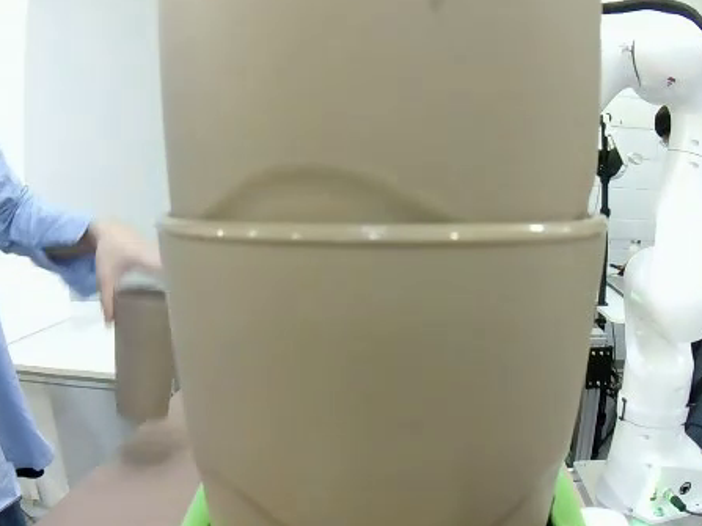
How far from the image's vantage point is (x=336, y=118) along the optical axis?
0.065 metres

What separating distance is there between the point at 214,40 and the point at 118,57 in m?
2.699

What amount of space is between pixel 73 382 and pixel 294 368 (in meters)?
1.160

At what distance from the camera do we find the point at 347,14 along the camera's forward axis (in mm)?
61

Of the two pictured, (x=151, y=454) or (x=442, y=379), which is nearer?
(x=442, y=379)

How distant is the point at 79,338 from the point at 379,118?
1387 millimetres

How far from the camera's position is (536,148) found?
0.068 m

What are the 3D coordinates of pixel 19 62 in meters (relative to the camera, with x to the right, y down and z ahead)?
(-1.128, -0.715, 1.655)

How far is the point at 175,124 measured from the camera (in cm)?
7.7

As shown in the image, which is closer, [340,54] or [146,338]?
[340,54]

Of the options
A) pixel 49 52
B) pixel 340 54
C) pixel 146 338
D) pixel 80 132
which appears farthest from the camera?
pixel 80 132

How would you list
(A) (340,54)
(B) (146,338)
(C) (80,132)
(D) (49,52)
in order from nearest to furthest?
(A) (340,54)
(B) (146,338)
(D) (49,52)
(C) (80,132)

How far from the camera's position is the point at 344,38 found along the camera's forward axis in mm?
62

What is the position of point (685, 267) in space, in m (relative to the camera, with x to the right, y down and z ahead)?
(0.436, 0.000, 0.657)

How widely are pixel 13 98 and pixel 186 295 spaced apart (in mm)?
2046

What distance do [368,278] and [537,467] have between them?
43mm

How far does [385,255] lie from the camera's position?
0.215 feet

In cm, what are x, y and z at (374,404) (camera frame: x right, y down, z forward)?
(0.3, 1.8, 7.1)

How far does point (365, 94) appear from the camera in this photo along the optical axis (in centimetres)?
6.4

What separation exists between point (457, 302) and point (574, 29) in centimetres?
4.0

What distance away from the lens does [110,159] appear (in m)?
2.372

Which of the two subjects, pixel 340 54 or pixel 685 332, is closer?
pixel 340 54

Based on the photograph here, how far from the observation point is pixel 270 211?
0.227 ft
